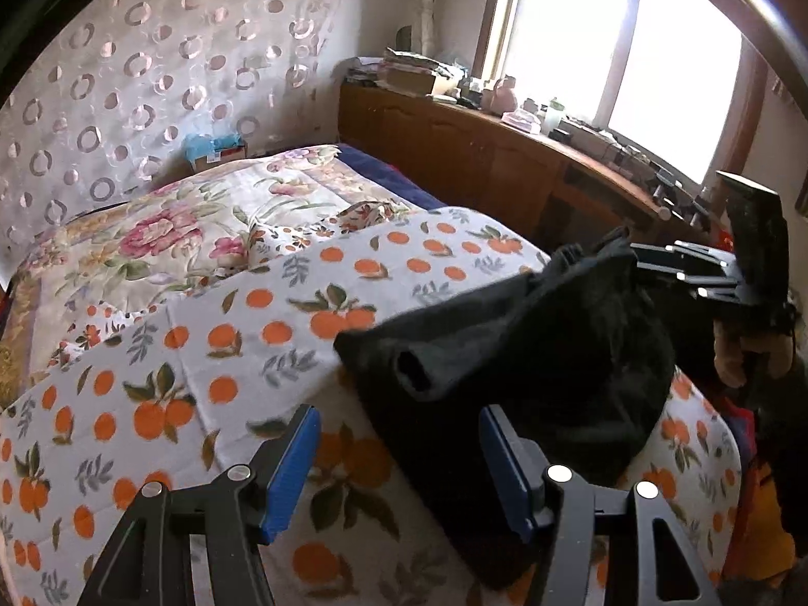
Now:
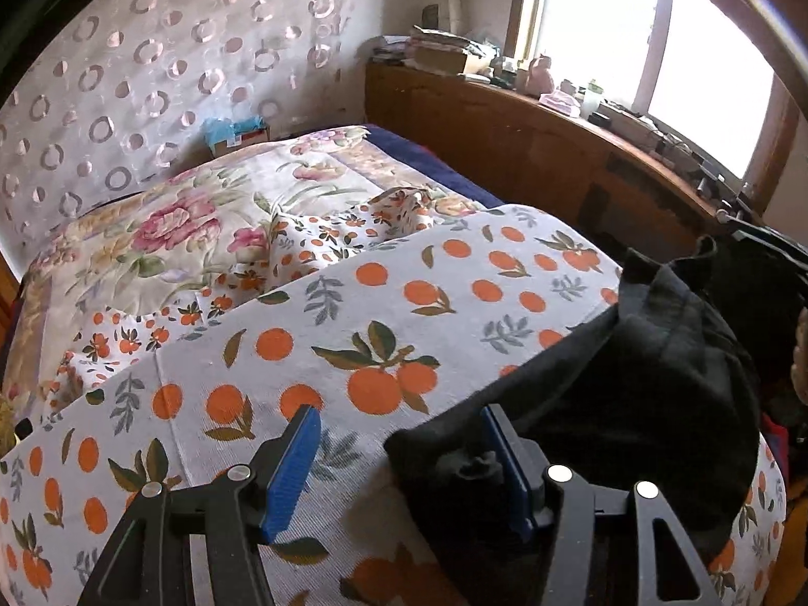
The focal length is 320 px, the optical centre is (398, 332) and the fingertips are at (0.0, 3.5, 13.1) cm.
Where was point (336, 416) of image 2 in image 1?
[301, 340]
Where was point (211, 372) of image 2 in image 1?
[211, 317]
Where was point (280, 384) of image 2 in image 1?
[263, 322]
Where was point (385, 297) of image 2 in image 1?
[340, 269]
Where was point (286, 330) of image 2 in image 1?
[268, 289]
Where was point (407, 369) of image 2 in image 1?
[353, 313]
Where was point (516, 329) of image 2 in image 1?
[438, 290]
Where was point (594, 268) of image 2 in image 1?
[516, 252]
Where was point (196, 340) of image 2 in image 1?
[200, 297]
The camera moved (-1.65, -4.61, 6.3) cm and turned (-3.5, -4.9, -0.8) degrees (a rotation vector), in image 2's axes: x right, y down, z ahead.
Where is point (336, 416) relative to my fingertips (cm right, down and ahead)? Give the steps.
Same point in image 1: (301, 340)
Lens distortion: small
Without the rotation = (301, 340) rotated by (3.5, 4.9, 0.8) degrees = (330, 319)
Parallax in y = 319 - 416 = -97 px
Pixels from centre = 319 - 332 = -13 px
Depth = (focal length * move down - pixels from centre * move ahead) / parallax = (320 * (-4.61) - (-13) * 6.3) / (-97) = (-1475.2 - (-81.9)) / (-97) = -1393.3 / (-97) = 14.4 cm
Right of the camera ~ -2.9 cm
Down from the camera ~ 3.9 cm
From the fingertips = (right, down, depth) - fingertips = (-2.9, 3.9, 14.4) - (0.0, 3.5, 13.1) = (-2.9, 0.4, 1.3) cm
Between the fingers? maybe
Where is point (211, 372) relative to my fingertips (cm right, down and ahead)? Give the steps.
Same point in image 1: (211, 317)
Lens distortion: too large to triangulate
Estimated depth ~ 14.6 cm
Right of the camera ~ -9.8 cm
Down from the camera ~ 2.1 cm
From the fingertips = (right, down, depth) - fingertips = (-9.8, 2.1, 14.6) - (0.0, 3.5, 13.1) = (-9.8, -1.4, 1.5) cm
Between the fingers? no
